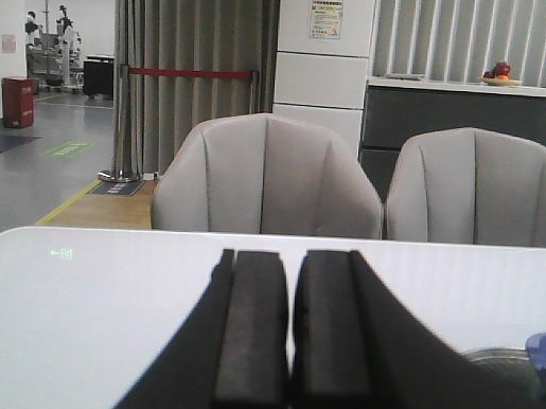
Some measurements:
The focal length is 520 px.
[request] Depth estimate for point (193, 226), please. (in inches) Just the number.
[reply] 43.1
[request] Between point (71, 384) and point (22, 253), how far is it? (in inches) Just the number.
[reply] 11.9
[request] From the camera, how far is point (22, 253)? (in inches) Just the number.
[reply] 29.3
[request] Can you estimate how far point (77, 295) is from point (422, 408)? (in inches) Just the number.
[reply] 25.6
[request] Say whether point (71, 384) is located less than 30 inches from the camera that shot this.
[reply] Yes.
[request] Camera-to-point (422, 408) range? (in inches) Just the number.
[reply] 2.7
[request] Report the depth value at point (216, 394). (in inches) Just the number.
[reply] 3.0
